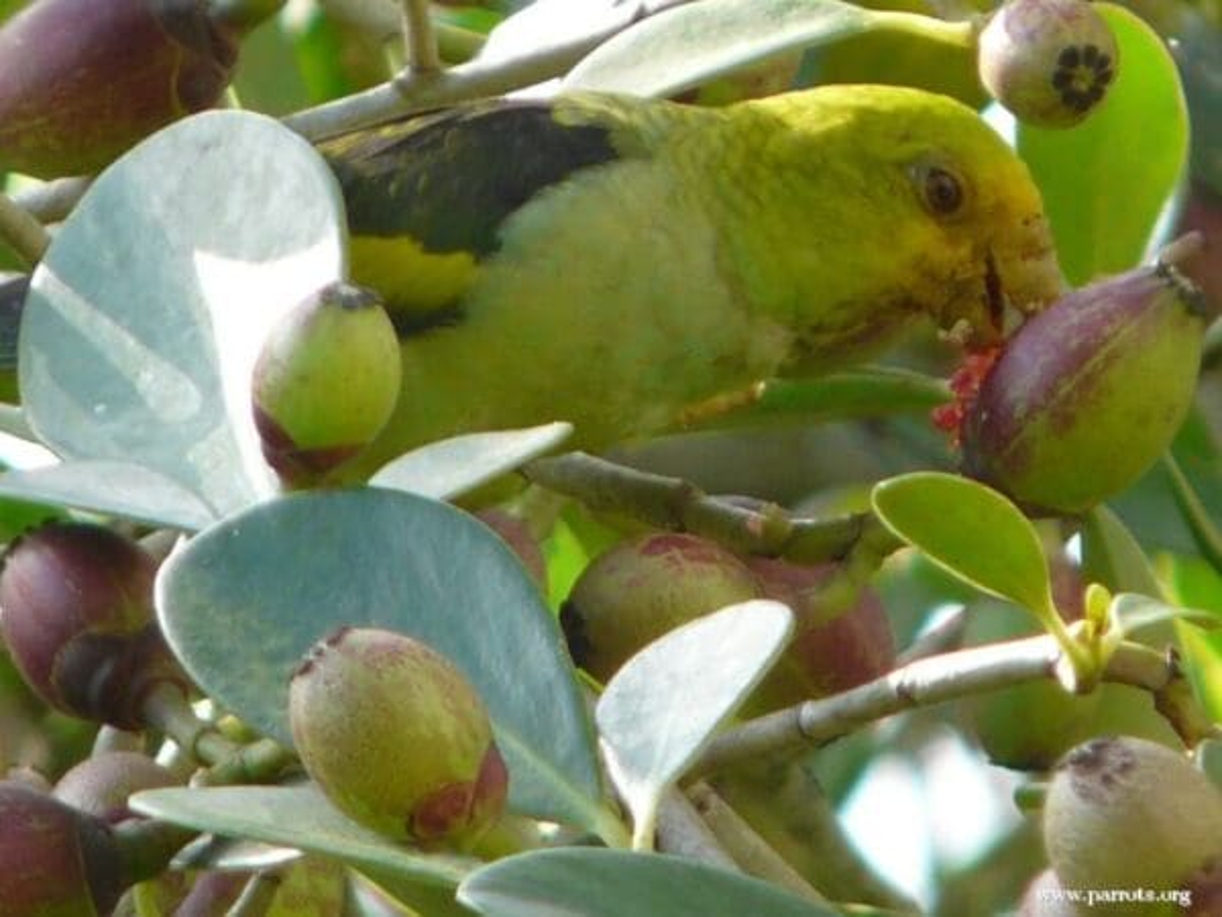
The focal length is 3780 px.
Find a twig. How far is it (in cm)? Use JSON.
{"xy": [948, 689], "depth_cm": 39.9}
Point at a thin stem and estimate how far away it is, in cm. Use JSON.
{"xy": [705, 510], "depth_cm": 51.9}
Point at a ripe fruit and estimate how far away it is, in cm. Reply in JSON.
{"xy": [1088, 392], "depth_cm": 46.1}
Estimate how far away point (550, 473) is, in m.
0.545
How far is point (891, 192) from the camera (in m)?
0.619
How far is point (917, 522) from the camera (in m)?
0.399
